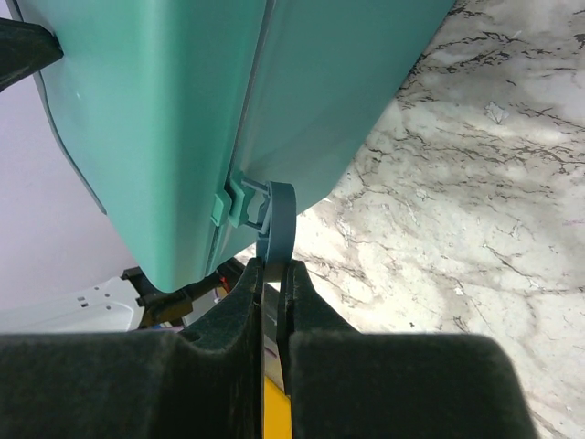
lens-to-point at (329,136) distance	7in
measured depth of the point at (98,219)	28in
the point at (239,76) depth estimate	4in
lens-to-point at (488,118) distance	7in
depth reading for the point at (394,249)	11in
